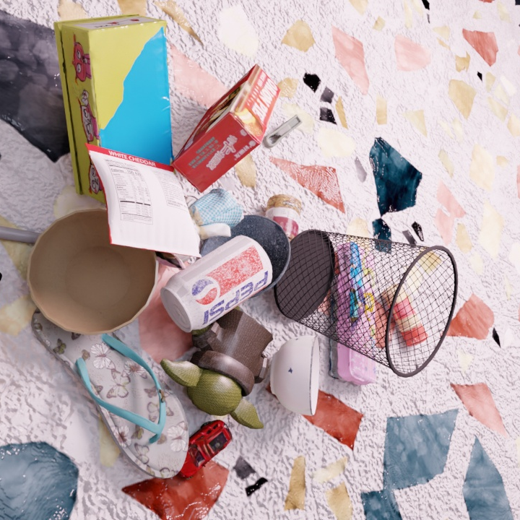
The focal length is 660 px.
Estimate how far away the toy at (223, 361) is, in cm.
89.9
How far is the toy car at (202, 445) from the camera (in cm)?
86.6
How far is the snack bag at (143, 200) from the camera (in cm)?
79.6
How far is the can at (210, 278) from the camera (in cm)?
86.4
